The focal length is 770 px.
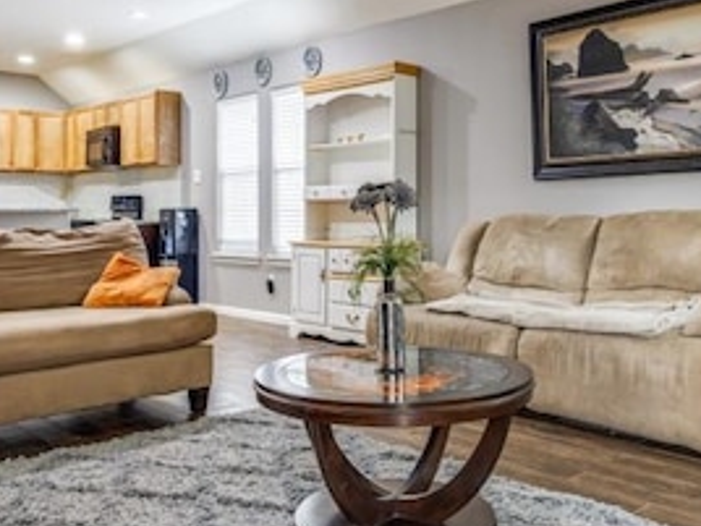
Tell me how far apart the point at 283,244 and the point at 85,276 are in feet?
9.92

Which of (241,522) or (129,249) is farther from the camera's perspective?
(129,249)

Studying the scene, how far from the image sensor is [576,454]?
3.34 meters

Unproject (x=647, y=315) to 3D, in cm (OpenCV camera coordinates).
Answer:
(139, 23, 357)

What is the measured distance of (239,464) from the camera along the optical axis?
10.2 ft

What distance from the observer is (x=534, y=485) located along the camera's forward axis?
2.92 metres

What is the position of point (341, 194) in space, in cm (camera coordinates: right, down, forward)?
(-7, -56, 618)

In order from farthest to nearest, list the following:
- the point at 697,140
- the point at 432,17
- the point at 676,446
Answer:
1. the point at 432,17
2. the point at 697,140
3. the point at 676,446

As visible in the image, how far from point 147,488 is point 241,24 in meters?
4.87

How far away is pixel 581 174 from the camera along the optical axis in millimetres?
4682

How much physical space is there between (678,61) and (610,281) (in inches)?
50.6

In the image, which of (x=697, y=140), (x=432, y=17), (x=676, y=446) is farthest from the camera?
(x=432, y=17)

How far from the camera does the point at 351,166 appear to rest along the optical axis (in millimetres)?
6345

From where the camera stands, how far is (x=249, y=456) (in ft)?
10.5

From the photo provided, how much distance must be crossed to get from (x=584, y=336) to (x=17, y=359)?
2.51m

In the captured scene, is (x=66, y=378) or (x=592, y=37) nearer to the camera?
(x=66, y=378)

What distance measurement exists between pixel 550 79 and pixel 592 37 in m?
0.37

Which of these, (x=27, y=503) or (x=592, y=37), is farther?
(x=592, y=37)

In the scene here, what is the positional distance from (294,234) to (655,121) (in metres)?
3.57

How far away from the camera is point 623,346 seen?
3.46 meters

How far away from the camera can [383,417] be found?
2.07 metres

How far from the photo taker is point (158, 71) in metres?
8.36

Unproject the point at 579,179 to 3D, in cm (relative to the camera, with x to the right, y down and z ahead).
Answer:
(143, -53, 472)
